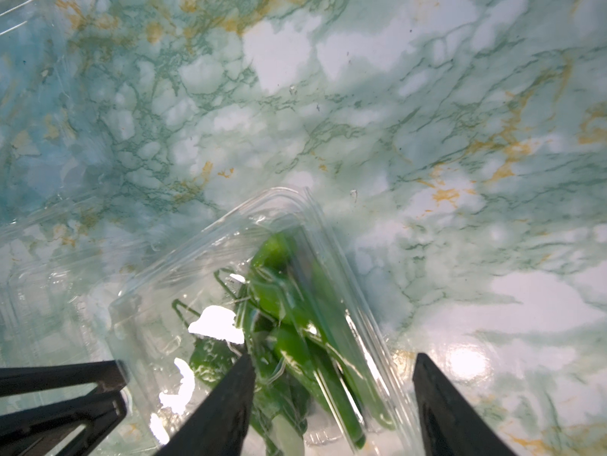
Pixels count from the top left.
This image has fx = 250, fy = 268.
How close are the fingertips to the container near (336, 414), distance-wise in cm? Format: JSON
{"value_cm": 7}
